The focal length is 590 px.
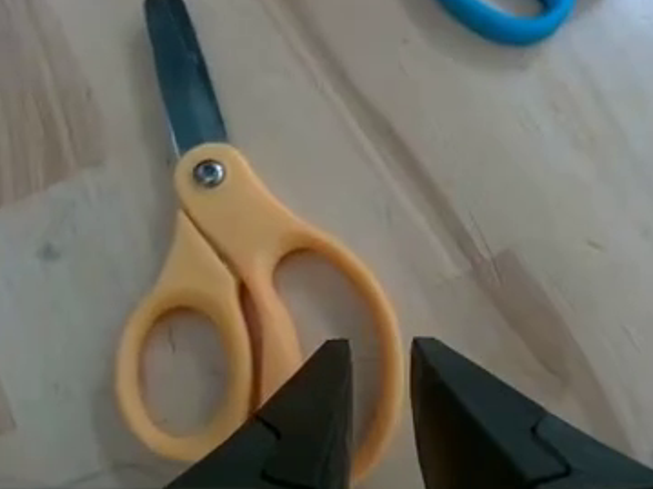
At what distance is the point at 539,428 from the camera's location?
0.226 feet

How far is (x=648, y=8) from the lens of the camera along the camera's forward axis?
0.168 m

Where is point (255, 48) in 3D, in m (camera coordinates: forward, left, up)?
(0.153, 0.018, 0.050)

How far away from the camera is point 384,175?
0.147 m

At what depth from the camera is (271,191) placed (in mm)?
141

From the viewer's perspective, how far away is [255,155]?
0.470 ft

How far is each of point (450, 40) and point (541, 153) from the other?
1.55 inches

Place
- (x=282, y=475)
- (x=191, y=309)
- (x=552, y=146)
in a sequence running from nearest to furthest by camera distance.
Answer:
1. (x=282, y=475)
2. (x=191, y=309)
3. (x=552, y=146)

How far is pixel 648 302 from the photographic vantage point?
137 millimetres

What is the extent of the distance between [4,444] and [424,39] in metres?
0.139

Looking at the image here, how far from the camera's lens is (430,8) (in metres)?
0.162

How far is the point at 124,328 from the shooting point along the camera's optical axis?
128mm

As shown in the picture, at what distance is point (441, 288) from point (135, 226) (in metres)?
0.072

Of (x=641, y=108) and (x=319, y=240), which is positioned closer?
(x=319, y=240)

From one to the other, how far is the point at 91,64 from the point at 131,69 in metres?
0.010

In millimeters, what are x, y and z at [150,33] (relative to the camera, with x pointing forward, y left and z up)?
(150, 44, 52)

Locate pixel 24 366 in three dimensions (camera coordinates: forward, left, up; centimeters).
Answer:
(12.6, 6.4, -2.6)

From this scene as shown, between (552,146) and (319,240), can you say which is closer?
(319,240)

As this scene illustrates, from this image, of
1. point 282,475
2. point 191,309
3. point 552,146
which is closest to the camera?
point 282,475

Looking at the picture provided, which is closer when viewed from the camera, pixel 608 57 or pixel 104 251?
pixel 104 251

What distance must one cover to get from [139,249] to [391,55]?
0.268 feet

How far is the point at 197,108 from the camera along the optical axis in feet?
0.465

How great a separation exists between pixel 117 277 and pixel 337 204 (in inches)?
2.10
